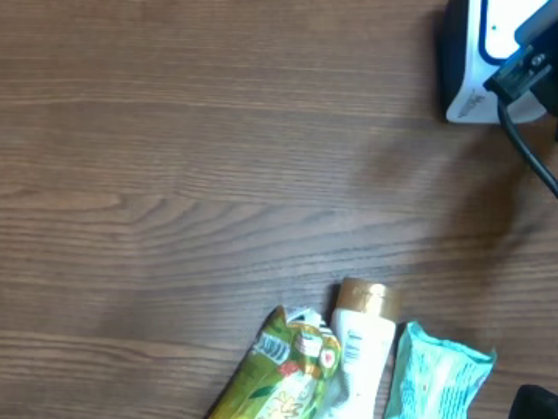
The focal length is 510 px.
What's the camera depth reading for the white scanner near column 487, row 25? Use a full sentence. The photo places the white scanner near column 487, row 25 at a depth of 0.426 m.
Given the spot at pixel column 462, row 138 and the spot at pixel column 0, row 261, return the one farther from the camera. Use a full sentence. Ranking the spot at pixel column 462, row 138 and the spot at pixel column 0, row 261 by depth, the farther comes out as the spot at pixel column 462, row 138.
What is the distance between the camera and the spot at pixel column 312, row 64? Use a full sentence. The z-distance from the camera to the spot at pixel column 312, row 64 is 0.484 m.
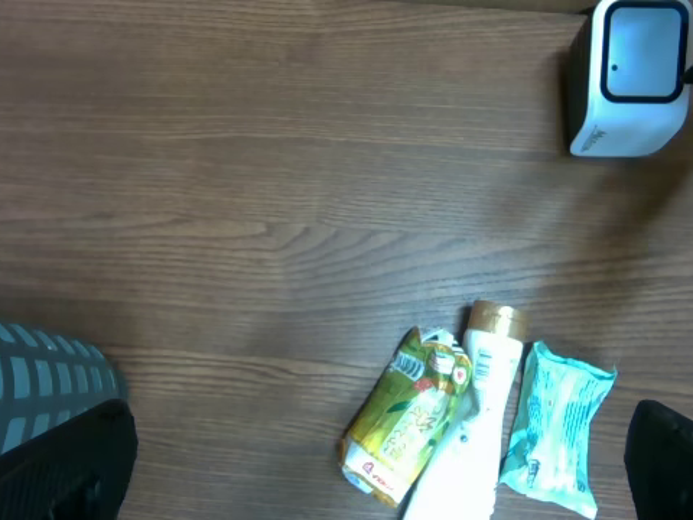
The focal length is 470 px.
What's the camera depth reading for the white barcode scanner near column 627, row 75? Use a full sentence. The photo places the white barcode scanner near column 627, row 75 at a depth of 0.389 m.
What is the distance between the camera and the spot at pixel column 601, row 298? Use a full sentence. The z-distance from the camera to the spot at pixel column 601, row 298 is 0.419 m.
